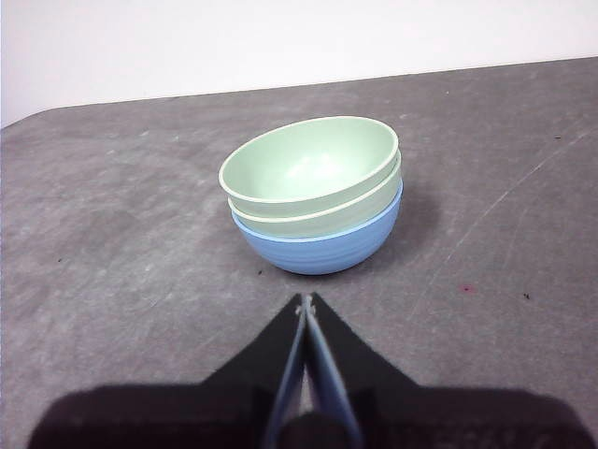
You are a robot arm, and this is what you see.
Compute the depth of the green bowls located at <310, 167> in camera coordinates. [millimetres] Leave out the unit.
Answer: 390
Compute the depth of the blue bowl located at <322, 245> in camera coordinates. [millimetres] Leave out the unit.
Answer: 282
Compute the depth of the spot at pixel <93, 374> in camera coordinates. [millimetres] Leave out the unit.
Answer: 286
